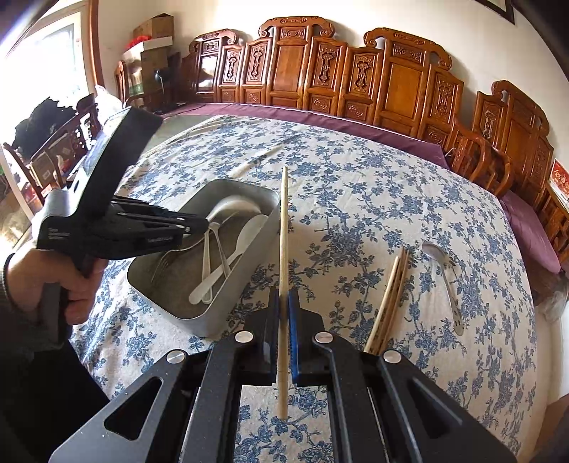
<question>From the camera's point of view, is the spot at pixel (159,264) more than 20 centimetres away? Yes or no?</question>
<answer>yes</answer>
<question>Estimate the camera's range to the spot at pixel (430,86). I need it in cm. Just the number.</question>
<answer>75.4</answer>
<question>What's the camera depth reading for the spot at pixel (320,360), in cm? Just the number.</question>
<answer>7.0</answer>
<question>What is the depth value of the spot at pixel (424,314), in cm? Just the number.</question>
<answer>22.7</answer>
